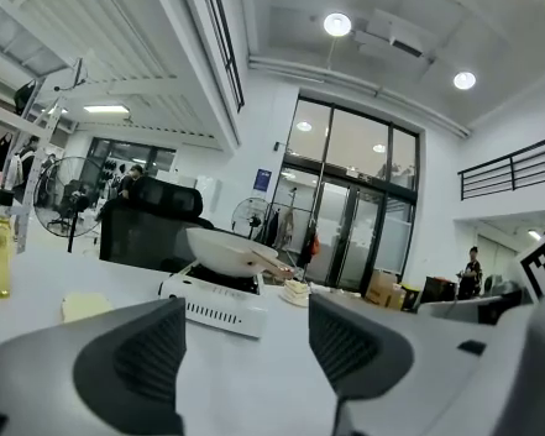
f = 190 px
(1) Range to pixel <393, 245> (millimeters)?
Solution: 4198 millimeters.
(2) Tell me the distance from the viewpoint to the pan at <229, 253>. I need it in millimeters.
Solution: 440 millimeters.
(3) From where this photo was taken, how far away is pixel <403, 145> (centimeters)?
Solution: 441.8 centimeters.
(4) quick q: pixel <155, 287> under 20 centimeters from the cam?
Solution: No.
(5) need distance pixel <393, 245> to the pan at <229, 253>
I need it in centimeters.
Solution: 486.8 centimeters.
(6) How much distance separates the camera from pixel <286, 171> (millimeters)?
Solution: 4163 millimeters.
